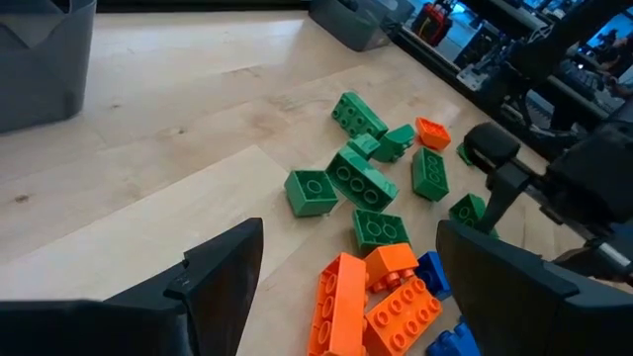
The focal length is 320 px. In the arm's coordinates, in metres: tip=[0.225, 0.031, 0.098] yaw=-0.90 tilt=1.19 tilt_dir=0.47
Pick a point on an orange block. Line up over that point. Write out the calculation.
Orange block: pixel (337, 329)
Going straight down, the gripper lands at: (247, 342)
Gap right in the image ≈ 0.042 m
Gap up in the image ≈ 0.004 m
Image right, in the arm's axes = (cos(yaw), sin(yaw)) = (cos(-0.90), sin(-0.90)) = (0.622, -0.783)
Image up, in the arm's axes = (-sin(yaw), cos(yaw)) = (0.783, 0.622)
Move = gap right × image right + gap up × image up = 0.042 × (0.622, -0.783) + 0.004 × (0.783, 0.622) = (0.029, -0.030) m
New position = tip + move = (0.225, 0.031) + (0.029, -0.030) = (0.254, 0.001) m
Distance to move = √(0.029² + (-0.030)²) = 0.042 m
Already lined up (within 0.02 m)? 0.042 ≥ 0.02, so no
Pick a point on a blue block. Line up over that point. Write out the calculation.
Blue block: pixel (429, 271)
Going straight down, the gripper lands at: (247, 342)
Gap right in the image ≈ 0.127 m
Gap up in the image ≈ 0.064 m
Image right, in the arm's axes = (cos(yaw), sin(yaw)) = (cos(-0.90), sin(-0.90)) = (0.622, -0.783)
Image up, in the arm's axes = (-sin(yaw), cos(yaw)) = (0.783, 0.622)
Move = gap right × image right + gap up × image up = 0.127 × (0.622, -0.783) + 0.064 × (0.783, 0.622) = (0.129, -0.060) m
New position = tip + move = (0.225, 0.031) + (0.129, -0.060) = (0.354, -0.029) m
Distance to move = √(0.129² + (-0.060)²) = 0.142 m
Already lined up (within 0.02 m)? 0.142 ≥ 0.02, so no
